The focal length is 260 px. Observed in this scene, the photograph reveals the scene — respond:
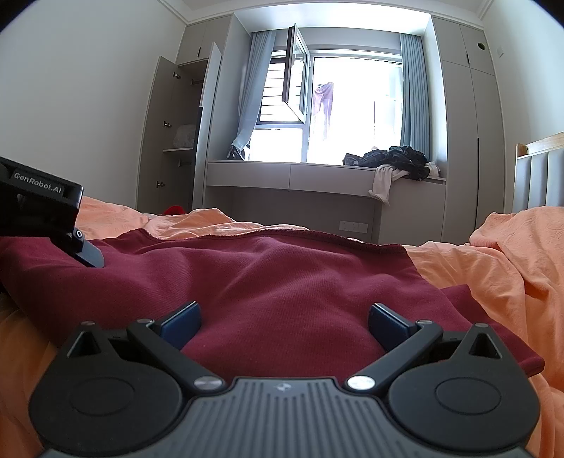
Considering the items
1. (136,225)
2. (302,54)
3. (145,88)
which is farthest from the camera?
(302,54)

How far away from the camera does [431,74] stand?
1.661 m

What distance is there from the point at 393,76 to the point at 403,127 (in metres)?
0.690

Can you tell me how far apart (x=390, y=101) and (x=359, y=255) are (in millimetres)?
2542

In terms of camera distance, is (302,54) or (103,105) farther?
(302,54)

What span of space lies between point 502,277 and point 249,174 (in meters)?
1.822

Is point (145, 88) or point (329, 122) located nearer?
point (145, 88)

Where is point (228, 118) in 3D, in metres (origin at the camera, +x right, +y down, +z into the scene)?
(-0.504, -1.133, 2.126)

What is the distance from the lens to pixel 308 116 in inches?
90.76

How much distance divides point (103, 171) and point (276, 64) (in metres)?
1.977

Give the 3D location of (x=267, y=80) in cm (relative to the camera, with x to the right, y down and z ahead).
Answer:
(-17.9, -169.3, 232.0)

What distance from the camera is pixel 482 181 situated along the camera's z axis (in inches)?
57.06

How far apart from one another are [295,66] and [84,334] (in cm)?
268.5

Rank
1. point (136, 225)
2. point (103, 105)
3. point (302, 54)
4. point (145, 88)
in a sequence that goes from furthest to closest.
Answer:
point (302, 54), point (145, 88), point (103, 105), point (136, 225)

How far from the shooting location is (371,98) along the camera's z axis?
2202 mm

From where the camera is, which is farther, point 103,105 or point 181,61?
point 181,61

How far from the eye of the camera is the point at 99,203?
0.815 metres

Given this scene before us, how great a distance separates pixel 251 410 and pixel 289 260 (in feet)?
0.452

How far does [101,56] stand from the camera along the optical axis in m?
1.137

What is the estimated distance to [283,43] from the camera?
2142mm

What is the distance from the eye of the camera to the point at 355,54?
6.904ft

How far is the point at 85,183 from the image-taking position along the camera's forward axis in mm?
1384

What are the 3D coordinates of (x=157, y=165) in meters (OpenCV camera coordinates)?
(-1.117, -0.696, 2.037)
